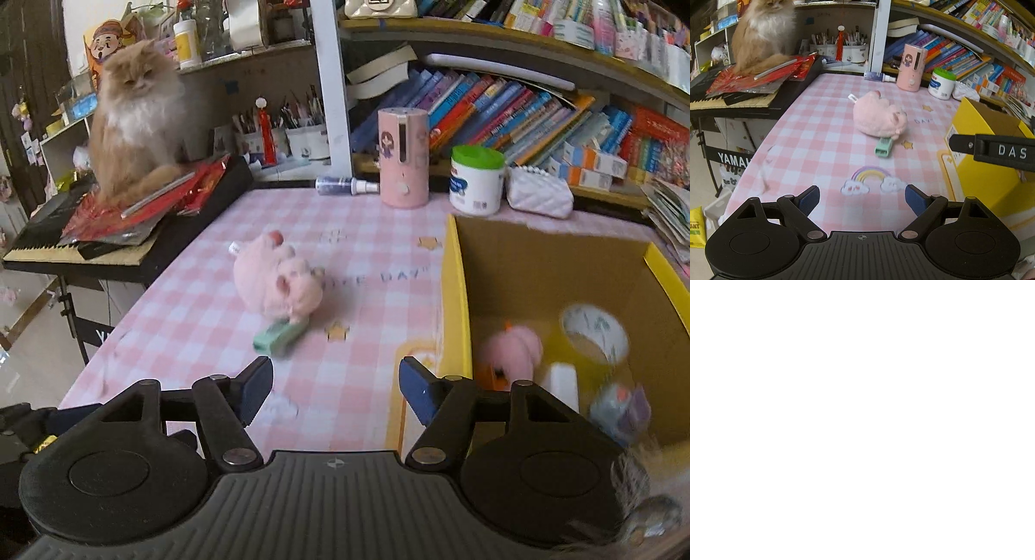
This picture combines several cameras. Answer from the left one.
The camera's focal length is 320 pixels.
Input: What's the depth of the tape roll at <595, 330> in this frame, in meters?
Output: 0.255 meters.
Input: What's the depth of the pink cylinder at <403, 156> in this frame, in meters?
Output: 0.460 meters.
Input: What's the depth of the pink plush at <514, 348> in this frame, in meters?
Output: 0.219 meters.
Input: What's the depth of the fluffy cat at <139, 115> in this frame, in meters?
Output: 0.489 meters.
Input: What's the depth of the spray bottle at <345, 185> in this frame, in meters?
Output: 0.566 meters.
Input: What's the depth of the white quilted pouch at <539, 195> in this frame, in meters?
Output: 0.446 meters.
